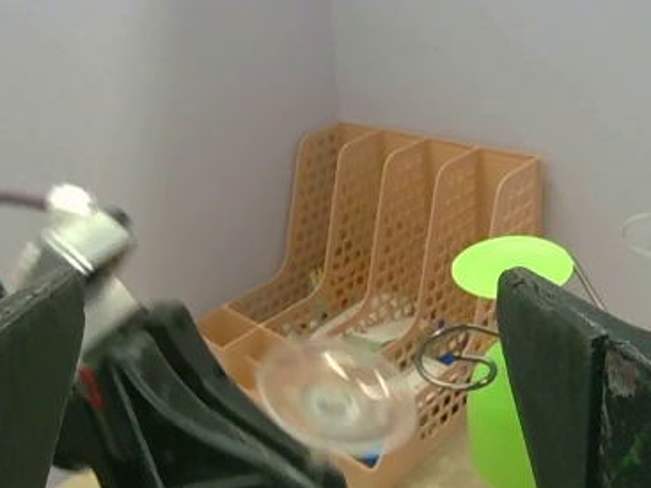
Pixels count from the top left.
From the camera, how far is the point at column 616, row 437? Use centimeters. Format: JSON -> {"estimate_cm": 9.8}
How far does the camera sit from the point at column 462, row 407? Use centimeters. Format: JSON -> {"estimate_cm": 81.8}
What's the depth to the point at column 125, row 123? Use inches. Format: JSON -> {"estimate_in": 31.3}
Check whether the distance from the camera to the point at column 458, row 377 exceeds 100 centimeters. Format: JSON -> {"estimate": false}
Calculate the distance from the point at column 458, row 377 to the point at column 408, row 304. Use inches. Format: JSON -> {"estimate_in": 7.2}
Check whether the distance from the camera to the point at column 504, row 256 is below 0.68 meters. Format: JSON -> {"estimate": true}
